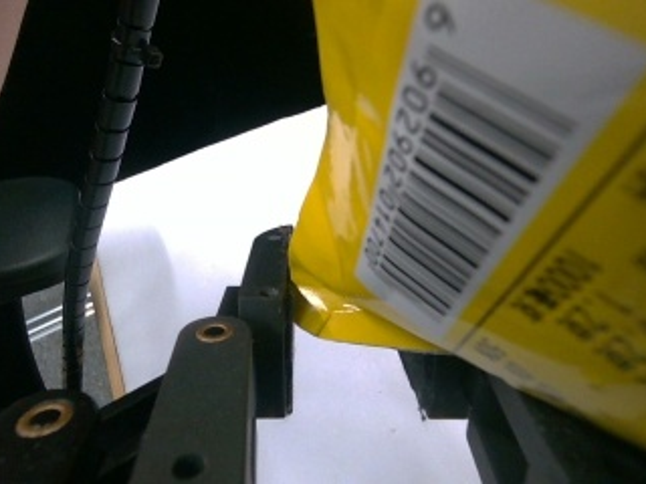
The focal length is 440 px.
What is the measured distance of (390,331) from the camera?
8.2cm

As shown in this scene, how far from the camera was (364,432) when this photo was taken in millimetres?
195

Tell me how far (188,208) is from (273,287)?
25.3 cm

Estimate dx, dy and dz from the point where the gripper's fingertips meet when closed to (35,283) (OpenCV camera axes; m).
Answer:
(-0.147, 0.014, 0.097)

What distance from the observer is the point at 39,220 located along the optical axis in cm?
22.7

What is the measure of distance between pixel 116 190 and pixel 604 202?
0.36m

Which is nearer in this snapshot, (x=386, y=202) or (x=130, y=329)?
(x=386, y=202)

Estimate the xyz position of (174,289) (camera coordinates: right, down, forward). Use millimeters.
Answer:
(-91, 29, 267)

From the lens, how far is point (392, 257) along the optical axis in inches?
2.64

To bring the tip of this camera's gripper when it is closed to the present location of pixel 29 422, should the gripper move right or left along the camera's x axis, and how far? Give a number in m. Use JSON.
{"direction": "left", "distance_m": 0.044}

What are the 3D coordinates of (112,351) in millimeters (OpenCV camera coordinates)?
(-118, 62, 241)

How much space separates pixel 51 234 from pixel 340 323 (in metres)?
0.20

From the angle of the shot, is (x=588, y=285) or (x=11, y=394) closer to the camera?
(x=588, y=285)

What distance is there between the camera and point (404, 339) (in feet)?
0.27

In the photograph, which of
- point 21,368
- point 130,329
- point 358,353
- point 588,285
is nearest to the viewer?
point 588,285

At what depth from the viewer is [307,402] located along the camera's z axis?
0.682ft

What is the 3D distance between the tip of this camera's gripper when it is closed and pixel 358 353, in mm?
120

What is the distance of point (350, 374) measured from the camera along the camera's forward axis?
21.5 cm

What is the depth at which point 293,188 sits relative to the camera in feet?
1.05

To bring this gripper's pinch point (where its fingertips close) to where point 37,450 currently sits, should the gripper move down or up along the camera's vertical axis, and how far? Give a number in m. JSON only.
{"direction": "down", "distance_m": 0.019}

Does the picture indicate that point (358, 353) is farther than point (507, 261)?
Yes

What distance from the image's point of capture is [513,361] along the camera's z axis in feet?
0.20

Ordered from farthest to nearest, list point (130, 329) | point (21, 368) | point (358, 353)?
point (21, 368)
point (130, 329)
point (358, 353)

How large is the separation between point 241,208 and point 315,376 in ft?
0.47

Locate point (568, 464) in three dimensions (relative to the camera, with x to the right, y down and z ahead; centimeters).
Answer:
(3.0, 2.7, 5.4)

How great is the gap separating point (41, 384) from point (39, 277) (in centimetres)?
14.8
